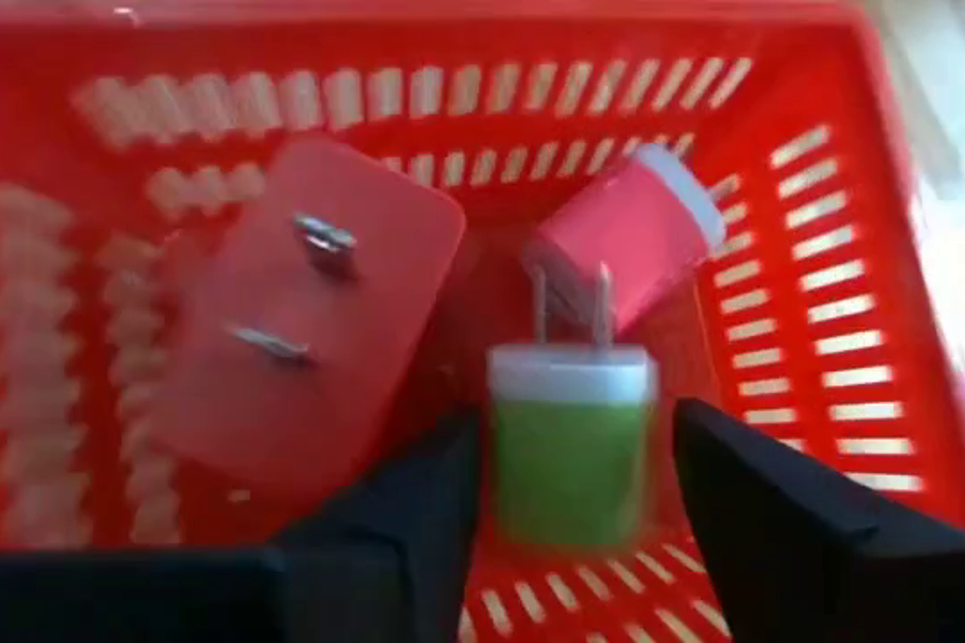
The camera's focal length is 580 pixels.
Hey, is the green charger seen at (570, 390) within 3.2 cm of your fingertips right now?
yes
